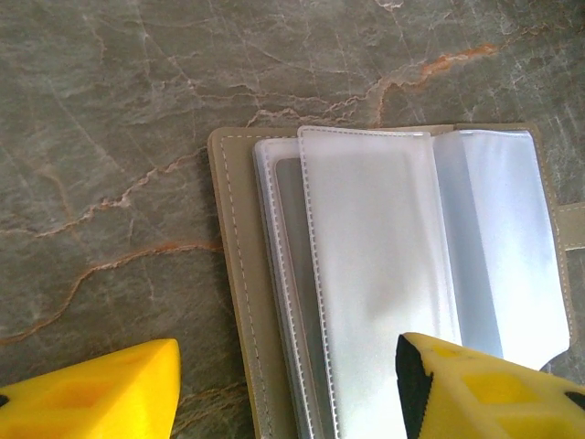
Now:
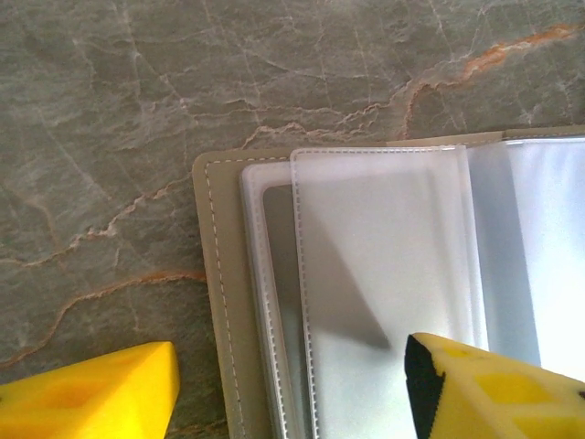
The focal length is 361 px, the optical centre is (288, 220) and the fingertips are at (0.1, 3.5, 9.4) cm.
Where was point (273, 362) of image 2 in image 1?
[289, 317]
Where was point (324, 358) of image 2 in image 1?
[335, 322]
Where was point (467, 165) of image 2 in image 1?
[432, 151]
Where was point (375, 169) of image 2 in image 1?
[364, 149]
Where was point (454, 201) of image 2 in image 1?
[425, 180]
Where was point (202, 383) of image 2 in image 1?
[216, 348]
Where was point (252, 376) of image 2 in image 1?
[268, 334]
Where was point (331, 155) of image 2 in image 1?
[330, 133]
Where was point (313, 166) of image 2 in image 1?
[317, 143]
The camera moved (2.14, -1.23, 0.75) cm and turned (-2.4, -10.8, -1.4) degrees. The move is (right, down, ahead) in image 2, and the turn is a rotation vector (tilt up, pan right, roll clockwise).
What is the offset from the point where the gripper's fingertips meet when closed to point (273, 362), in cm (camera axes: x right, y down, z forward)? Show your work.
Same point in image 1: (289, 317)
Lens distortion: small
Without the rotation = (289, 317) rotated by (2.4, 10.8, 1.4) degrees = (355, 303)
Disparity in x = 355 - 273 = 82 px
Pixels from centre = 355 - 288 = 67 px
Depth = (focal length * move right - pixels from centre * move ahead) / disparity = (361 * 2.14 - 67 * 0.75) / 82 = (772.54 - 50.25) / 82 = 722.29 / 82 = 8.8 cm
Right of the camera = (x - centre x) * depth / focal length = (273 - 288) * 8.8 / 361 = -0.4 cm
Down from the camera = (y - centre y) * depth / focal length = (362 - 220) * 8.8 / 361 = 3.5 cm
From the fingertips = (right, down, depth) - fingertips = (-0.4, 3.5, 8.8) - (0.1, 3.5, 9.4) = (-0.5, 0.0, -0.6) cm
Is that point where the fingertips would close? yes
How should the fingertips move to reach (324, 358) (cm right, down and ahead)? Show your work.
Same point in image 1: (335, 322)
Lens distortion: small
Without the rotation = (335, 322) rotated by (2.4, 10.8, 1.4) degrees = (403, 312)
Disparity in x = 403 - 324 = 79 px
Pixels from centre = 403 - 288 = 115 px
Depth = (focal length * move right - pixels from centre * move ahead) / disparity = (361 * 2.14 - 115 * 0.75) / 79 = (772.54 - 86.25) / 79 = 686.29 / 79 = 8.7 cm
Right of the camera = (x - centre x) * depth / focal length = (324 - 288) * 8.7 / 361 = 0.9 cm
Down from the camera = (y - centre y) * depth / focal length = (358 - 220) * 8.7 / 361 = 3.3 cm
From the fingertips = (right, down, depth) - fingertips = (0.9, 3.3, 8.7) - (0.1, 3.5, 9.4) = (0.8, -0.2, -0.7) cm
Is that point where the fingertips would close? yes
